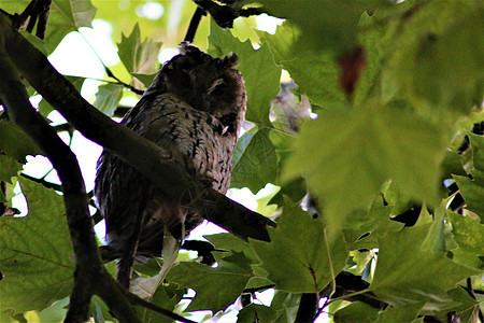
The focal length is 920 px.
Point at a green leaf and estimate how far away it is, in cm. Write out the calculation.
Location: (367, 158)
Edge pixels: (285, 167), (444, 150)
Size in pixels = √((444 - 285)² + (167 - 150)²) = 160 px
Actual size ≈ 14.0 cm
Depth = focal length × actual size / size in pixels = 920 × 14.0 / 160 = 80.5 cm
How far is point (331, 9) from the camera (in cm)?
81.9
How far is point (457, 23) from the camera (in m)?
0.808
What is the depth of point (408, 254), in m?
1.151
